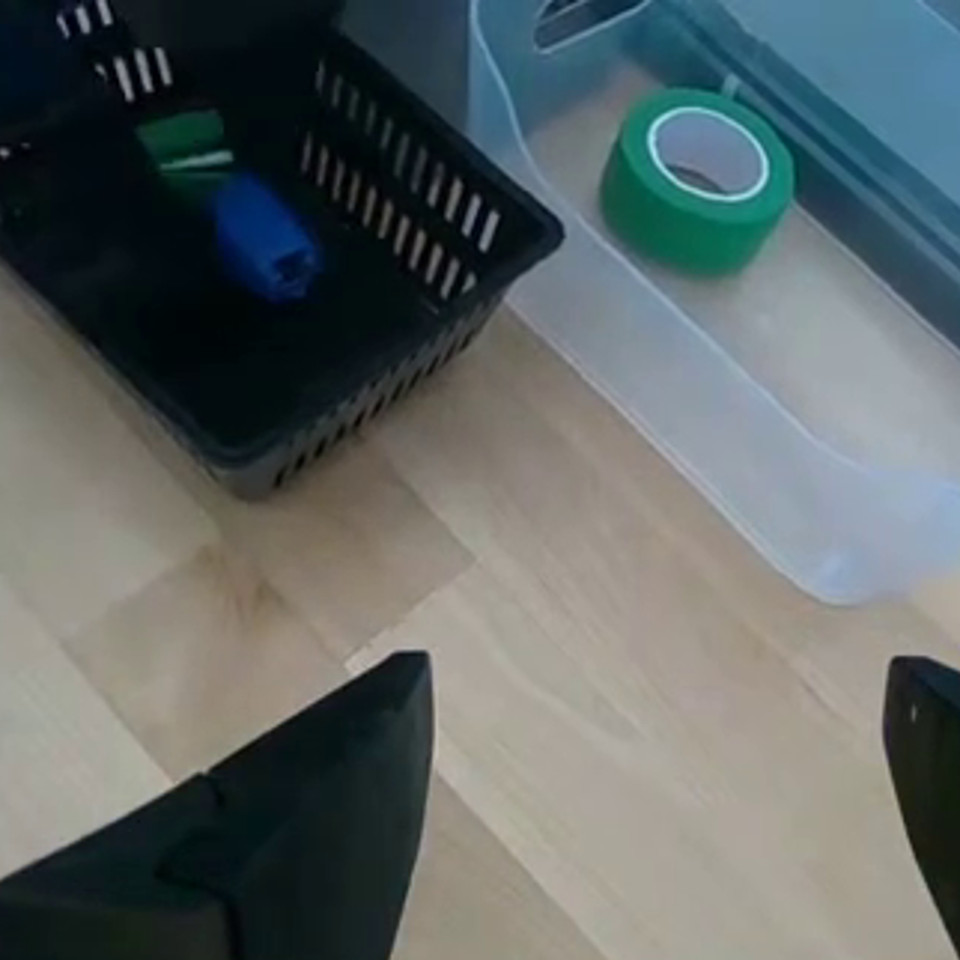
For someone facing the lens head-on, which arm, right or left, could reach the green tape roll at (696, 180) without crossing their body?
Left

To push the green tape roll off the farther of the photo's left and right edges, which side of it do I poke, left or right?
Right

